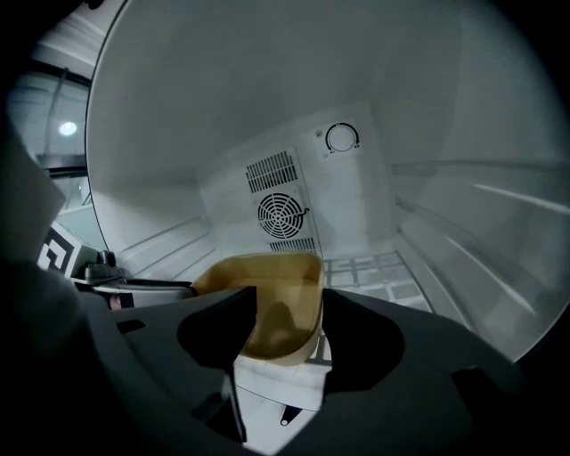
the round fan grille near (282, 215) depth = 9 inches
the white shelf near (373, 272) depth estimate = 6 inches
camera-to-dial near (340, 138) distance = 6 inches
